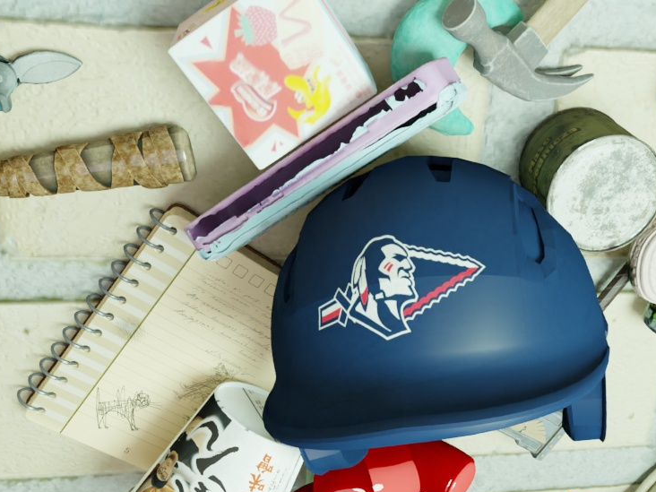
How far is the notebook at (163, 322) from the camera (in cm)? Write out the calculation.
Opposite edges: (247, 248), (99, 451)
Physical span ≈ 20.4 cm
Apparent span = √((247 - 99)² + (451 - 248)²) = 251 px
Focal length ≈ 820 px
Distance = focal length × physical span / apparent span = 820 × 20.4 / 251 = 66.6 cm
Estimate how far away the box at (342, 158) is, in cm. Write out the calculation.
Opposite edges: (195, 249), (456, 74)
Physical span ≈ 21.3 cm
Apparent span = √((456 - 195)² + (249 - 74)²) = 314 px
Distance = focal length × physical span / apparent span = 820 × 21.3 / 314 = 55.6 cm
